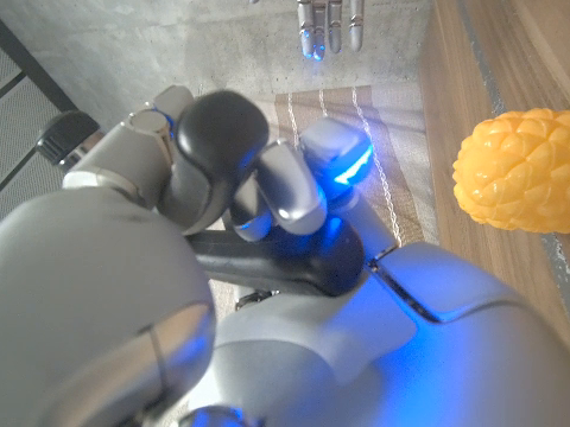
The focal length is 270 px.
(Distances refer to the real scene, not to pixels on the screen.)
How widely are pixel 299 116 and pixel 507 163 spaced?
65.3 cm

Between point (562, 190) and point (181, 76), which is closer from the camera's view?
point (562, 190)

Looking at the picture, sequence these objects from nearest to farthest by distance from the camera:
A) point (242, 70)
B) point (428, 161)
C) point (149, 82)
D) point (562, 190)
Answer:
point (562, 190) < point (428, 161) < point (242, 70) < point (149, 82)

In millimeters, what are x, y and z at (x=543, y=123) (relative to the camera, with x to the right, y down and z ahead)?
(163, -52, 168)

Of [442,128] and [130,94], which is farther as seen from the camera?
[130,94]

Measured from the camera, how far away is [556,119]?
0.548ft

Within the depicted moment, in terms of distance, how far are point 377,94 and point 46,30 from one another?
4.254 feet

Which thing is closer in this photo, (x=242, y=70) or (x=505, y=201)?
(x=505, y=201)

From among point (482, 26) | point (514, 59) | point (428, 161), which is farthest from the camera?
point (428, 161)

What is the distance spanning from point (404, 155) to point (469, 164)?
1.579 feet

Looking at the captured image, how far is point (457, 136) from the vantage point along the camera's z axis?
0.48 meters

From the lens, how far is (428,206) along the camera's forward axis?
1.846 feet

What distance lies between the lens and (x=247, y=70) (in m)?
1.00

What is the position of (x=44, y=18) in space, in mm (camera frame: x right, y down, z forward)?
(-918, -684, 1036)

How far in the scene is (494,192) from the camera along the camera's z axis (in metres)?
0.19

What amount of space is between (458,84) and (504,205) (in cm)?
42.9

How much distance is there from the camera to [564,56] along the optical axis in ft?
0.81

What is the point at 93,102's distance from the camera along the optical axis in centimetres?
132.7

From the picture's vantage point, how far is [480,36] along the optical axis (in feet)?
1.44

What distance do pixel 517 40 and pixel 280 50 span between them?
72.8 cm

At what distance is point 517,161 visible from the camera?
17.3 cm

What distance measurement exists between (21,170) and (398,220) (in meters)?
1.49

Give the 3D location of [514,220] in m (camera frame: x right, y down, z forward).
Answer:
(0.167, 0.005, 0.192)
